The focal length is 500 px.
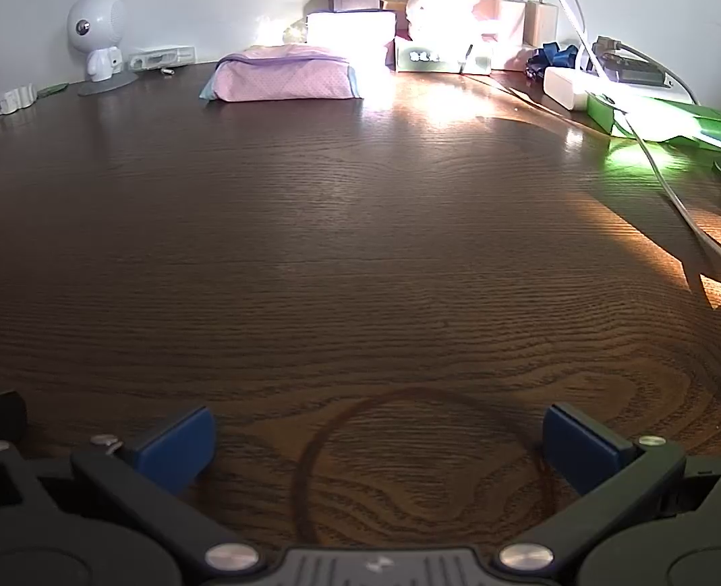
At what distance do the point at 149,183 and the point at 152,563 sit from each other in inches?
11.98

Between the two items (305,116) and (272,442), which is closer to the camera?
(272,442)

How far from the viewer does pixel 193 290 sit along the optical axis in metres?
0.219

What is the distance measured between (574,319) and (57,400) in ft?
0.698

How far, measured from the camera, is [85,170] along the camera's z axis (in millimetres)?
340

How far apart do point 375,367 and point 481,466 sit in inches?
2.14

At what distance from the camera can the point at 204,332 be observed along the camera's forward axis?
197 millimetres

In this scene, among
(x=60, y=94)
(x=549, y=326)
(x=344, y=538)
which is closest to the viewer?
(x=344, y=538)

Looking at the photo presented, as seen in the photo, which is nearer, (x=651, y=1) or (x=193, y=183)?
(x=193, y=183)

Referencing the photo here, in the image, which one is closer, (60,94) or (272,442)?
(272,442)

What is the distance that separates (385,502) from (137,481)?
0.275 feet

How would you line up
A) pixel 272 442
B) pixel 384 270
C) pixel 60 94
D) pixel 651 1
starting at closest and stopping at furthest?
pixel 272 442, pixel 384 270, pixel 651 1, pixel 60 94

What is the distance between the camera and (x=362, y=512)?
136mm

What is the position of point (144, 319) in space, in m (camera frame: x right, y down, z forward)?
(-0.094, 0.011, 0.204)

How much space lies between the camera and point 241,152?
34.4 centimetres

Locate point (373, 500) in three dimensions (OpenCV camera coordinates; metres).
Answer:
(0.003, 0.061, 0.139)

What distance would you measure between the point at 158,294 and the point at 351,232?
10.0 cm

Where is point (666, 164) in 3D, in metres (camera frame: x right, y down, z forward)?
(0.237, -0.100, 0.330)

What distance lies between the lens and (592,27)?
1.796 feet

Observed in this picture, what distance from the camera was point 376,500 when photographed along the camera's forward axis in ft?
0.455

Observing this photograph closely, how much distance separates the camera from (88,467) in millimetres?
75

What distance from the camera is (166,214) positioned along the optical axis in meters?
0.276

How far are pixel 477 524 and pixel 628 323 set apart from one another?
0.117 meters
